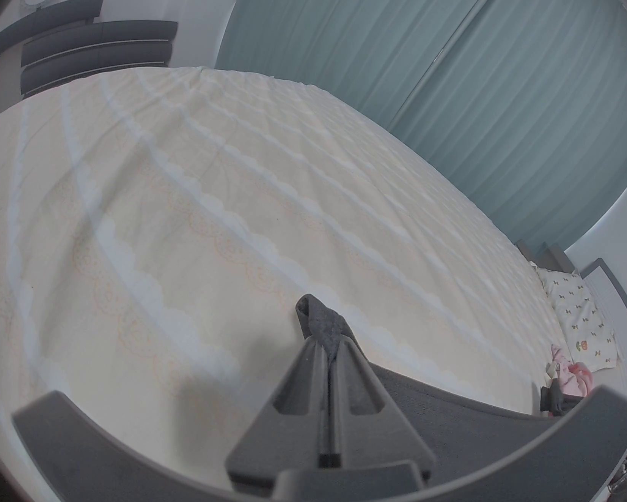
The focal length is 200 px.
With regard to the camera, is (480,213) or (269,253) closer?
(269,253)

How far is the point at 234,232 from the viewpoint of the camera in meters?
0.142

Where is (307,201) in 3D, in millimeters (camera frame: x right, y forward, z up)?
(-7, 200, 51)

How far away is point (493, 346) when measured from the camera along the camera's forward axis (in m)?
0.192

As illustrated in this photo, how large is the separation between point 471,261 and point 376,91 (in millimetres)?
1201

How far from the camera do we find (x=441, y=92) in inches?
30.84

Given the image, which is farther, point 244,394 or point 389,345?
point 389,345

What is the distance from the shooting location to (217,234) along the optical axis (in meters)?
0.134

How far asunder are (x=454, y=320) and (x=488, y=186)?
52.31 inches

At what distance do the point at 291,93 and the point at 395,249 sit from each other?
564 millimetres

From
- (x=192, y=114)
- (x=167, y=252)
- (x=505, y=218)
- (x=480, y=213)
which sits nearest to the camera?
(x=167, y=252)

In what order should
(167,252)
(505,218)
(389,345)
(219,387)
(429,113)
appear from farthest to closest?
1. (505,218)
2. (429,113)
3. (389,345)
4. (167,252)
5. (219,387)

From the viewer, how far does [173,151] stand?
160mm

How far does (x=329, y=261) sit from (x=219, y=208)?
0.100 m

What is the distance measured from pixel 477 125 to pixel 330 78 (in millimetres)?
990

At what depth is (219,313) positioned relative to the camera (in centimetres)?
10.6

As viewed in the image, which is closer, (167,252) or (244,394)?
(244,394)

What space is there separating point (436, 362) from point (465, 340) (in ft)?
0.228

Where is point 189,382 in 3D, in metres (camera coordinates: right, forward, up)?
(-0.062, 0.079, -0.065)

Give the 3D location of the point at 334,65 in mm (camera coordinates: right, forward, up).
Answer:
(118, 959, 1199)

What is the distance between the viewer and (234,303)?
0.113 meters

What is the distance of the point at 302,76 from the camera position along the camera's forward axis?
1.094m

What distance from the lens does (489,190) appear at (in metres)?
0.959
